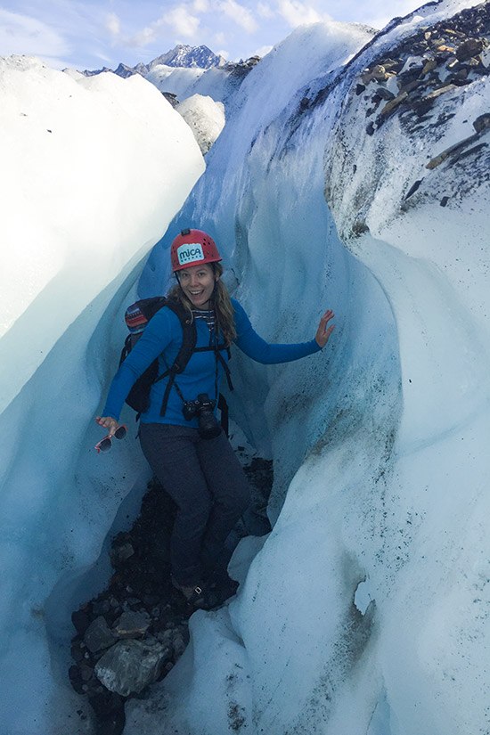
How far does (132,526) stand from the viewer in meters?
3.55

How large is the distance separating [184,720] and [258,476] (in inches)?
65.0

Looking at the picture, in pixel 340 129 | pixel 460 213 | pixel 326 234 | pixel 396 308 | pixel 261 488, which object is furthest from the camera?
pixel 261 488

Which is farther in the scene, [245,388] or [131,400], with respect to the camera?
[245,388]

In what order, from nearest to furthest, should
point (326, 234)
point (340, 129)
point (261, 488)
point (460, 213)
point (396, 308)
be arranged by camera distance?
1. point (460, 213)
2. point (396, 308)
3. point (340, 129)
4. point (326, 234)
5. point (261, 488)

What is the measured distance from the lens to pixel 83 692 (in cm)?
274

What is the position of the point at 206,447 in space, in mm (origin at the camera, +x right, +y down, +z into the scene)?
(-219, 453, 3023)

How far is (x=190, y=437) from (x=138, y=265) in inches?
55.3

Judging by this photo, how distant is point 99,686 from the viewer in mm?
2770

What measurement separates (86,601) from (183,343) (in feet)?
5.37

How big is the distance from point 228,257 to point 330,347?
1.63 meters

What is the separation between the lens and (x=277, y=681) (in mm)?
2299

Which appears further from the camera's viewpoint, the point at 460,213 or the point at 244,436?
the point at 244,436

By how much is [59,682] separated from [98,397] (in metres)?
1.45

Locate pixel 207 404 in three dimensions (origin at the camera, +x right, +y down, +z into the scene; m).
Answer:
(-0.21, 0.20, 2.91)

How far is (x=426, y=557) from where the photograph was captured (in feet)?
6.01

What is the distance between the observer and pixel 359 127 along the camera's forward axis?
2455 mm

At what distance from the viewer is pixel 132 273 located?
3615 mm

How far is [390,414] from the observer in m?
2.25

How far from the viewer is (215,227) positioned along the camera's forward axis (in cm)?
450

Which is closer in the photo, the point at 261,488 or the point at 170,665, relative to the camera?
the point at 170,665

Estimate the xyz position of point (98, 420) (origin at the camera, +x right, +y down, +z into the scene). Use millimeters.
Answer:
(-690, 248, 2523)

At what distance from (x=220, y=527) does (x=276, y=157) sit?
2412mm
